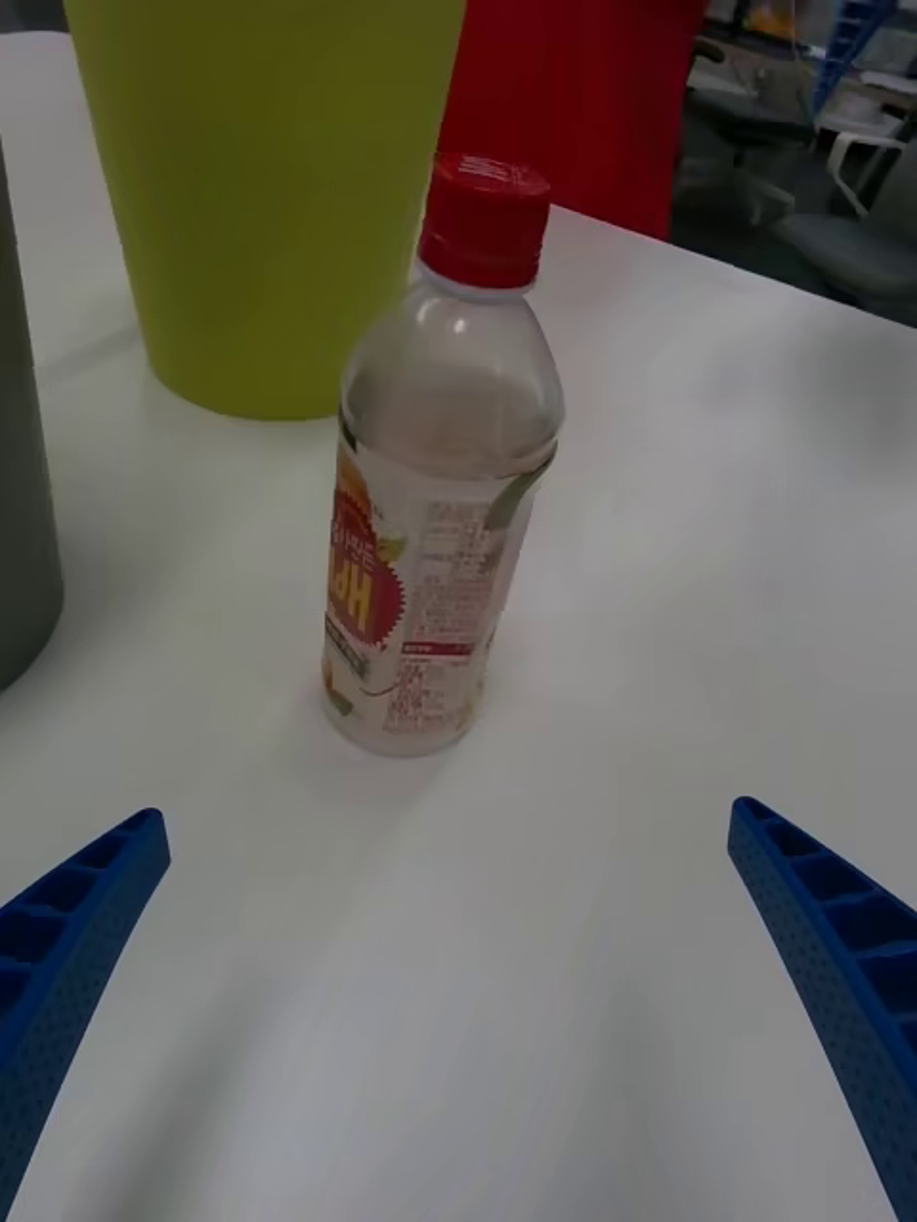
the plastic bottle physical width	61 mm
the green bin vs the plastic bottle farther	the green bin
